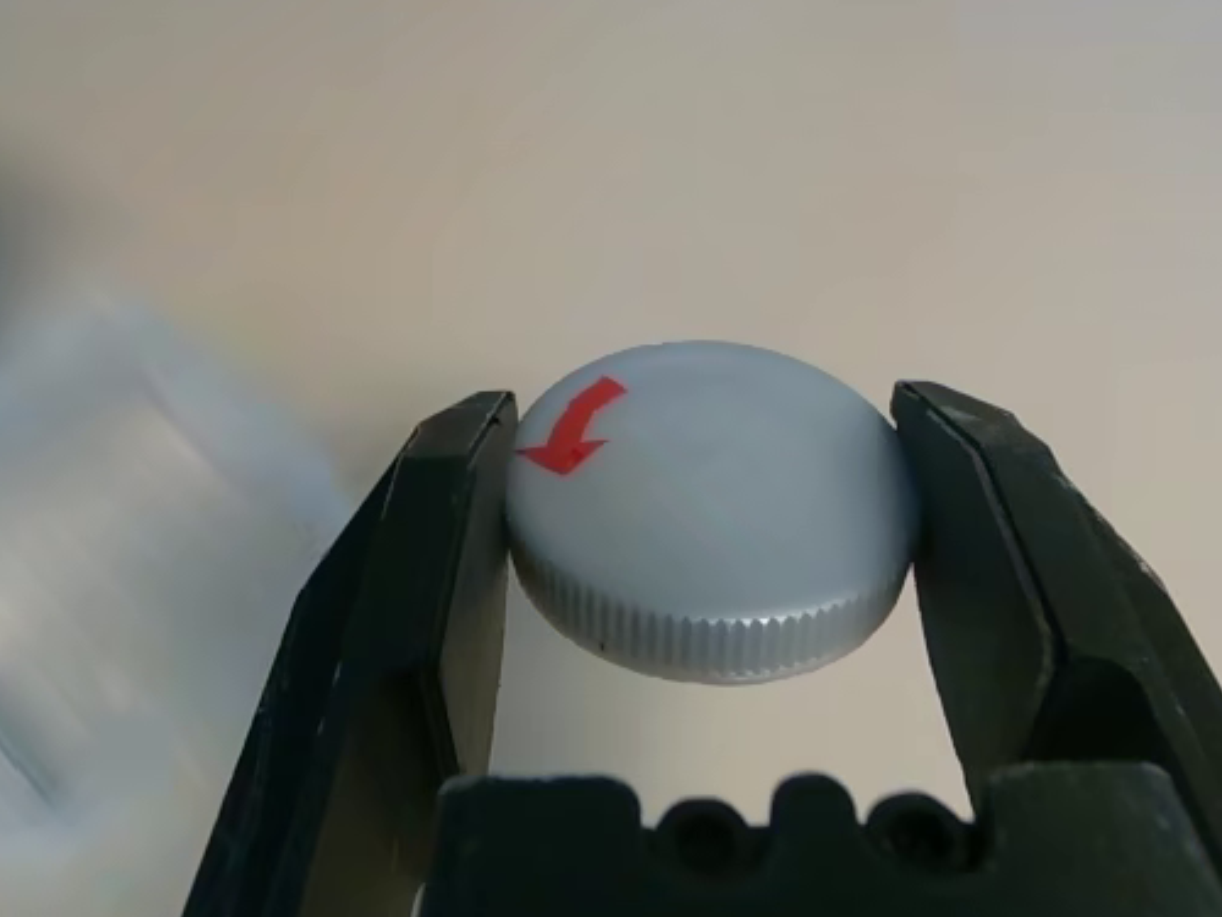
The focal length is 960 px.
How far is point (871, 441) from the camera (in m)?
0.12
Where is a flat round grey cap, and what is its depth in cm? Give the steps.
Pixel: (707, 504)
Edges: (507, 512), (915, 512)
Span in pixels = 915 − 507 = 408 px
Physical span ≈ 4.8 cm
Depth = focal length × physical span ÷ span in pixels = 960 × 4.8 ÷ 408 = 11.3 cm
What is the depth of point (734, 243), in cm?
37.3
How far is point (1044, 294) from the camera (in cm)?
36.4
